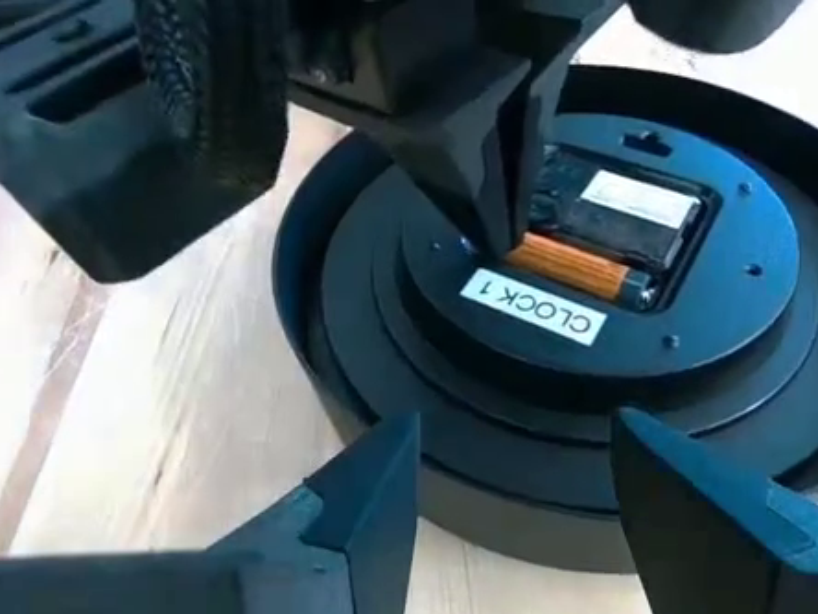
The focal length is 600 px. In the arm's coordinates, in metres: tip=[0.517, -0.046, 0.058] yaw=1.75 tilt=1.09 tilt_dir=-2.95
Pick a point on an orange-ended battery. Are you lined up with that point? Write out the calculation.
Orange-ended battery: at (564, 264)
Going straight down, the gripper lands at: (517, 541)
Gap right in the picture ≈ 0.017 m
Gap up in the picture ≈ 0.070 m
Picture right, in the arm's axes = (cos(yaw), sin(yaw)) = (cos(1.75), sin(1.75)) = (-0.178, 0.984)
Picture up, in the arm's axes = (-sin(yaw), cos(yaw)) = (-0.984, -0.178)
Move = gap right * picture right + gap up * picture up = 0.017 * (-0.178, 0.984) + 0.070 * (-0.984, -0.178) = (-0.072, 0.004) m
Goal = tip + move = (0.517, -0.046) + (-0.072, 0.004) = (0.445, -0.042) m
Length of the move = sqrt((-0.072)^2 + 0.004^2) = 0.072 m
Lined up (within 0.02 m)? 0.072 >= 0.02, so no
